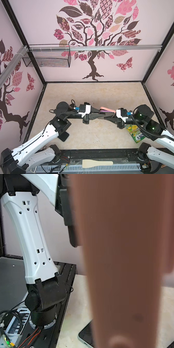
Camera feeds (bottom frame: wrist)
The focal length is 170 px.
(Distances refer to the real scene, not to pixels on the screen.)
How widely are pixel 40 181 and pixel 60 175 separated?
7.2 cm

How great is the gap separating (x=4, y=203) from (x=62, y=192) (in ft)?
0.723

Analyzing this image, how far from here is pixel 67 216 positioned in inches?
10.53

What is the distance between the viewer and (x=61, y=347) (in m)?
0.482

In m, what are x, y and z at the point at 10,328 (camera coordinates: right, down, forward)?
(-0.192, 0.167, 0.526)

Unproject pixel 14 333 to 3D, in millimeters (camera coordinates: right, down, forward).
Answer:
(-178, 177, 514)

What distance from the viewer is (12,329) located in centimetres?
52.2

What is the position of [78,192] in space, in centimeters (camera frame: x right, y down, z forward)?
(-0.1, -1.4, 3.9)

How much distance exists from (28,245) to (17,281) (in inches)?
11.28

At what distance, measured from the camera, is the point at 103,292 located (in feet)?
0.138

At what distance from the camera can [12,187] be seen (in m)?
0.418

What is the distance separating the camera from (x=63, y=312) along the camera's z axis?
577 millimetres

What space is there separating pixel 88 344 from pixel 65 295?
0.143 metres

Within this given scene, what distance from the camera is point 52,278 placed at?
0.460m

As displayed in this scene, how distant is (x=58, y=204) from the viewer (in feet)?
0.961

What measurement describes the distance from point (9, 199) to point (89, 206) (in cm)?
43.1

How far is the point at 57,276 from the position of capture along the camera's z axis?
1.511 ft
